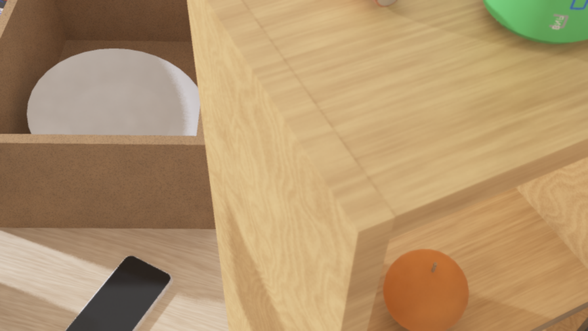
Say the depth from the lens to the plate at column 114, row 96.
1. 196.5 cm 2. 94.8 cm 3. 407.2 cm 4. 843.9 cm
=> 2. 94.8 cm
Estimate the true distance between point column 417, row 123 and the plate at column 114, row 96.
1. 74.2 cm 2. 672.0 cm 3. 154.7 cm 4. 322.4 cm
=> 1. 74.2 cm
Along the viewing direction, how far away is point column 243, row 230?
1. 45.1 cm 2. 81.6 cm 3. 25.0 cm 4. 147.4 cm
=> 1. 45.1 cm
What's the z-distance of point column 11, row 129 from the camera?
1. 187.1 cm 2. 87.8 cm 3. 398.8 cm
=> 2. 87.8 cm
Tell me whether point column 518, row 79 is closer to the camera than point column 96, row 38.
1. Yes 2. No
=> 1. Yes
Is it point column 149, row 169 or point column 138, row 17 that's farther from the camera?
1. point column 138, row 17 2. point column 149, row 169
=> 1. point column 138, row 17
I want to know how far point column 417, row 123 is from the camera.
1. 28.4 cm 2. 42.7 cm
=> 1. 28.4 cm
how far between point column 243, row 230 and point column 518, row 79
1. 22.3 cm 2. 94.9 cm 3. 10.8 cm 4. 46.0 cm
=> 1. 22.3 cm
